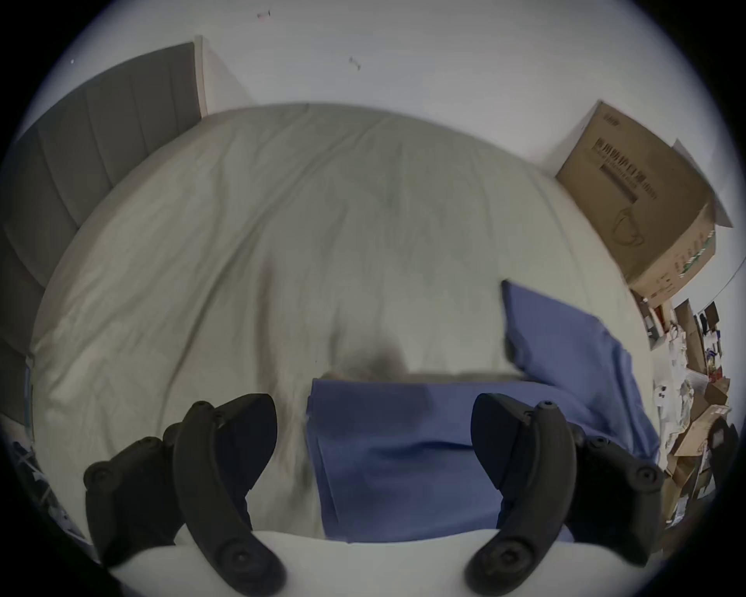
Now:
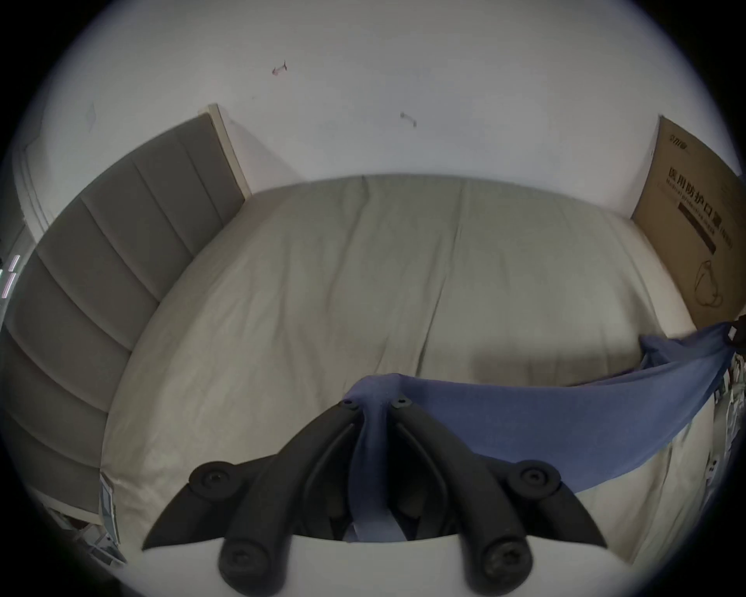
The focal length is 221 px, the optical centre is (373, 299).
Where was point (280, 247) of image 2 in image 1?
[228, 133]
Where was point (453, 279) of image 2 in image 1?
[357, 145]
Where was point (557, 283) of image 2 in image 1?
[449, 164]
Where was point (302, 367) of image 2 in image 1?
[227, 177]
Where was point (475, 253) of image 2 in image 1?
[380, 139]
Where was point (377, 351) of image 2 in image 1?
[286, 166]
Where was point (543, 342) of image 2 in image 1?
[425, 180]
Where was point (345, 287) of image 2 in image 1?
[273, 144]
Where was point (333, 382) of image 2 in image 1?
[249, 181]
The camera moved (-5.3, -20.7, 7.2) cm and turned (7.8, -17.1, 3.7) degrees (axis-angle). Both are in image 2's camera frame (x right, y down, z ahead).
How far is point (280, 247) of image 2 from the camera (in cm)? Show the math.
In image 1: (228, 133)
Lens distortion: too large to triangulate
Depth by eye ≈ 40.6 cm
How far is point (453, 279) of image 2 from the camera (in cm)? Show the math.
In image 1: (357, 145)
Lens distortion: too large to triangulate
Depth by eye ≈ 30.2 cm
